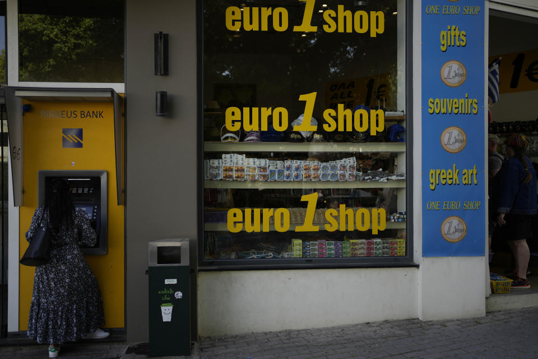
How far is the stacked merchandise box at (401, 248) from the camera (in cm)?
529.3
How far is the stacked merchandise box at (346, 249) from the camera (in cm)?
527.3
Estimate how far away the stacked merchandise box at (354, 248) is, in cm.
528.9
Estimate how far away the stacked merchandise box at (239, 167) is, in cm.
522.3
